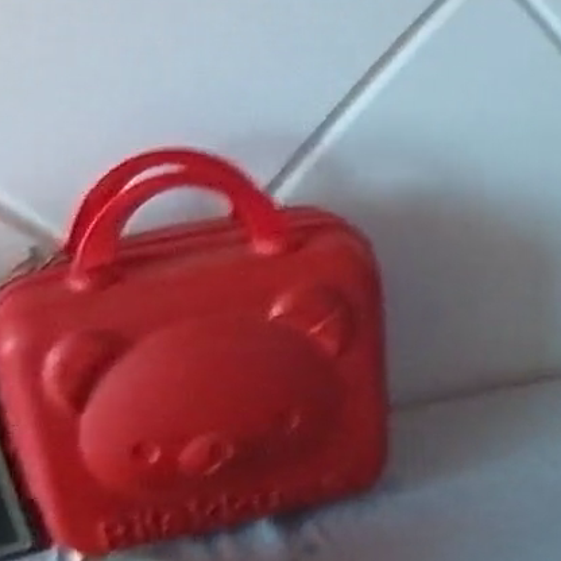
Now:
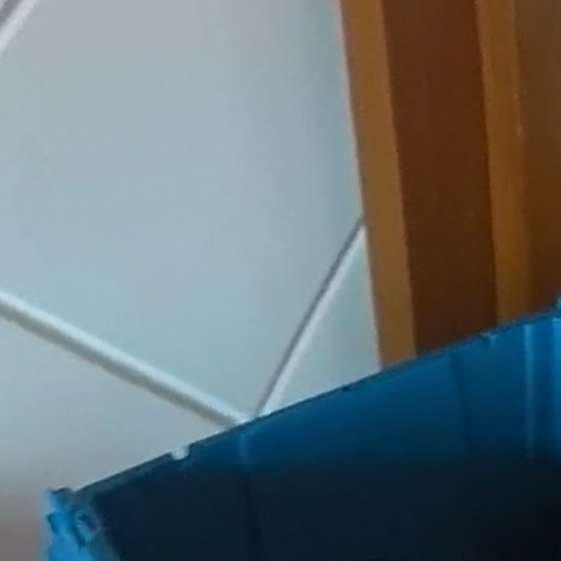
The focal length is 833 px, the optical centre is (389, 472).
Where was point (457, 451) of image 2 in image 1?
out of view
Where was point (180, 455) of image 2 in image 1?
out of view
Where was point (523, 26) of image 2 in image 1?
out of view
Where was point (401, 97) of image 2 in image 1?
out of view
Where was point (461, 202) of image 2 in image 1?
out of view
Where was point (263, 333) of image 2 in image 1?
out of view
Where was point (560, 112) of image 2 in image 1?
out of view
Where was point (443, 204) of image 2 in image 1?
out of view
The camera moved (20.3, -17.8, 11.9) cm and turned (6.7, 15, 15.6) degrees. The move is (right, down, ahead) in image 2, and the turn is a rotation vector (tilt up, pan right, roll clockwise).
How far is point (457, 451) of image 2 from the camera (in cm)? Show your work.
In image 1: out of view, so can't triangulate
Estimated depth ≈ 60.6 cm
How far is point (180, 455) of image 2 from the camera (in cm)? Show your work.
In image 1: out of view, so can't triangulate
Estimated depth ≈ 48.5 cm
